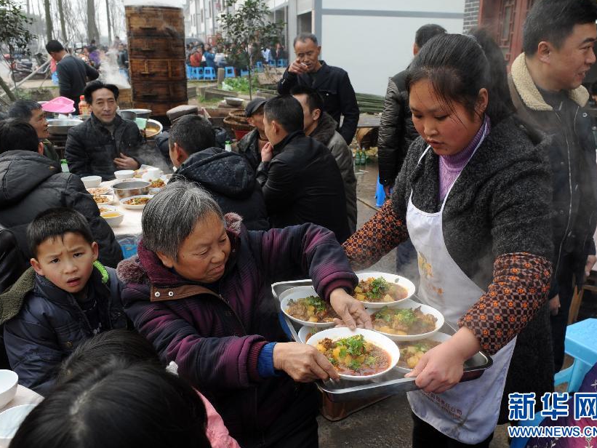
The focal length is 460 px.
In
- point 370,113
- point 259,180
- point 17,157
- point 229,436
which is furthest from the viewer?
point 370,113

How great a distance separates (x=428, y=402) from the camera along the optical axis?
2.05 metres

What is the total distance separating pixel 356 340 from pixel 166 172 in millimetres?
4423

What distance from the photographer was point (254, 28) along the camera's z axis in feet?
38.7

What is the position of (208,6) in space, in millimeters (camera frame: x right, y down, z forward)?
(-9979, -24100, 50430)

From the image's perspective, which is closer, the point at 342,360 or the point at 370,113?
the point at 342,360

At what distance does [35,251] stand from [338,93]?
13.1 ft

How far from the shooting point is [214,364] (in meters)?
1.53

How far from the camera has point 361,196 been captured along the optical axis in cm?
765

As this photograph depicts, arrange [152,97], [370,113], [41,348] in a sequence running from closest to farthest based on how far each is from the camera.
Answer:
[41,348]
[152,97]
[370,113]

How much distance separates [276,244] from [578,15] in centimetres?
170

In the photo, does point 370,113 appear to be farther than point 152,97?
Yes

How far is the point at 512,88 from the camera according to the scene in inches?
87.2

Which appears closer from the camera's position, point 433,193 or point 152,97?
point 433,193

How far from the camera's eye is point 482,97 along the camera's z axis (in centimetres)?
157

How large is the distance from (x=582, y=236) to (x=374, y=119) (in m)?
7.75

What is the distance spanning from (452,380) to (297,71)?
176 inches

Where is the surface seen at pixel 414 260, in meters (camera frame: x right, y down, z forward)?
(1.01, 0.32, 3.98)

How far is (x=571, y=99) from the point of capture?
228 cm

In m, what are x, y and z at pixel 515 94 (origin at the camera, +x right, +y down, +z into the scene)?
(1.04, -0.62, 2.19)

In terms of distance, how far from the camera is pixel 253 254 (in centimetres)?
201

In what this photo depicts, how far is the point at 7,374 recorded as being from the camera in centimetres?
183

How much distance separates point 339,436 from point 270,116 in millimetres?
2341
